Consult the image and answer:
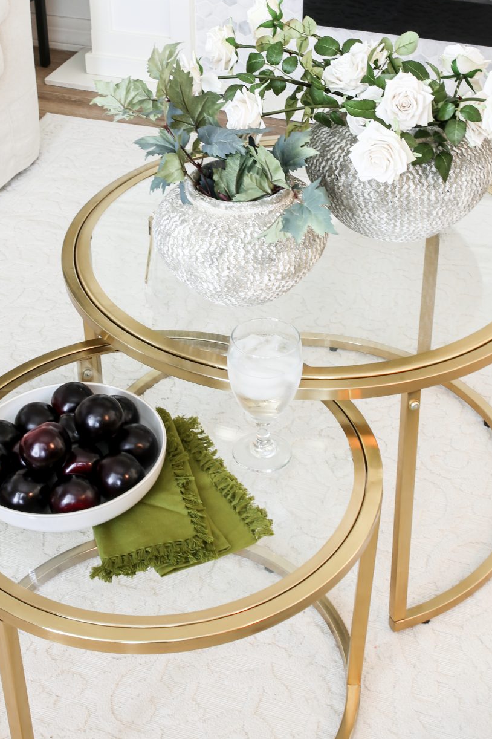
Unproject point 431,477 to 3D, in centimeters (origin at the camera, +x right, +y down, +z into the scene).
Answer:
(33, 19, 159)

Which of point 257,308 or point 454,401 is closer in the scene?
point 257,308

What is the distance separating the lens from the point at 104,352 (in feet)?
4.10

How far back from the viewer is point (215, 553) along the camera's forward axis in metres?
0.96

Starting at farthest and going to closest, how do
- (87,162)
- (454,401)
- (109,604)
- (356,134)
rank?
1. (87,162)
2. (454,401)
3. (356,134)
4. (109,604)

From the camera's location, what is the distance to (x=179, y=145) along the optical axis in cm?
102

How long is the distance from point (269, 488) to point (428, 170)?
1.42 feet

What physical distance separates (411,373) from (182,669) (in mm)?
551

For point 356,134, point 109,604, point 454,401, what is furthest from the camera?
point 454,401

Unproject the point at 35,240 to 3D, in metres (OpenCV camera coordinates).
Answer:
(-0.52, -0.32, 2.21)

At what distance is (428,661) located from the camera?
1.30 metres

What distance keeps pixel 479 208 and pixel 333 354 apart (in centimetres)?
39

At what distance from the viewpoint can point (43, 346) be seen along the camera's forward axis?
188cm

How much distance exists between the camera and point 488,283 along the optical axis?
4.04 ft

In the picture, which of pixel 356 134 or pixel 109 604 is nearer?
pixel 109 604

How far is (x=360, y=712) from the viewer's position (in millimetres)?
1234

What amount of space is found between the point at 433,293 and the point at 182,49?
1.93 metres

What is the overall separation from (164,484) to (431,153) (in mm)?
507

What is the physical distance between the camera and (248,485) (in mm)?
1028

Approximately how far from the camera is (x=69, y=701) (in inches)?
48.5

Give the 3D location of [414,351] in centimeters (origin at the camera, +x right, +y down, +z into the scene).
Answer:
(22, -2, 114)

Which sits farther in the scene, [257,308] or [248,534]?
[257,308]

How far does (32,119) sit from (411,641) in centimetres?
179
